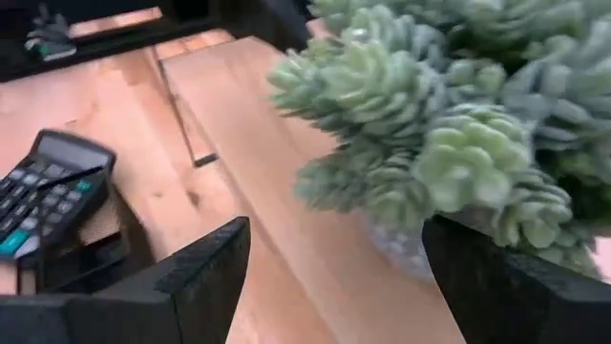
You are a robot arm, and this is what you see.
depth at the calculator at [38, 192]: 0.341 m.
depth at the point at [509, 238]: 0.079 m.
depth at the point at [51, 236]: 0.311 m.
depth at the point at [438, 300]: 0.150 m.
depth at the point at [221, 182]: 0.387 m.
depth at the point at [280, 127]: 0.235 m.
